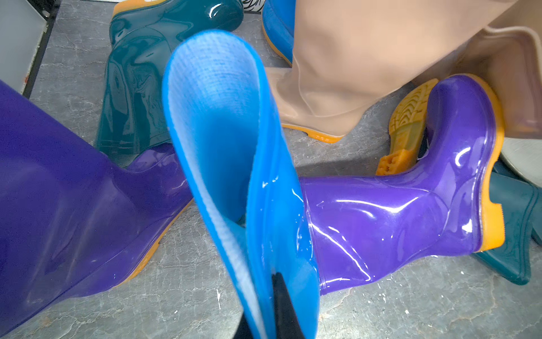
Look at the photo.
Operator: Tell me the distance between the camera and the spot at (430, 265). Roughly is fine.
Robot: In camera coordinates, the spot at (430, 265) has a depth of 13 inches.
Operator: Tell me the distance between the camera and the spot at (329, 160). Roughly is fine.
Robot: In camera coordinates, the spot at (329, 160) has a depth of 14 inches.
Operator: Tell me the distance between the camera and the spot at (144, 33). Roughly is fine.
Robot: In camera coordinates, the spot at (144, 33) has a depth of 13 inches.
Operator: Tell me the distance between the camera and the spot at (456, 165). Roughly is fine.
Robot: In camera coordinates, the spot at (456, 165) has a depth of 10 inches.
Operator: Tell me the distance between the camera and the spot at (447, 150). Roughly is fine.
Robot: In camera coordinates, the spot at (447, 150) has a depth of 10 inches.
